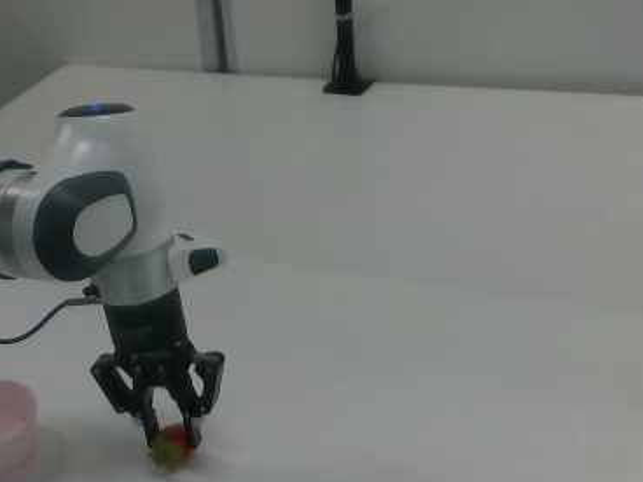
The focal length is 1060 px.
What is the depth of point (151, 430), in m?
1.08
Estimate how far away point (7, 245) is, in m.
0.88
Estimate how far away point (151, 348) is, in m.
1.00
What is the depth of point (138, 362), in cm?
103.9
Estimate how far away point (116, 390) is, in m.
1.07
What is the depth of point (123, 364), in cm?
104.9
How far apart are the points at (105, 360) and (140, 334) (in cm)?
8.3
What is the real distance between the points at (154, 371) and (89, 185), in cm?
23.2
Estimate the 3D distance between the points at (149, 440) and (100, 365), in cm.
9.4
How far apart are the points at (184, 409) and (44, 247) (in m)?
0.26
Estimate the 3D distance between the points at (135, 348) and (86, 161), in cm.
19.7
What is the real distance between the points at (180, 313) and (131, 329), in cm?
5.4
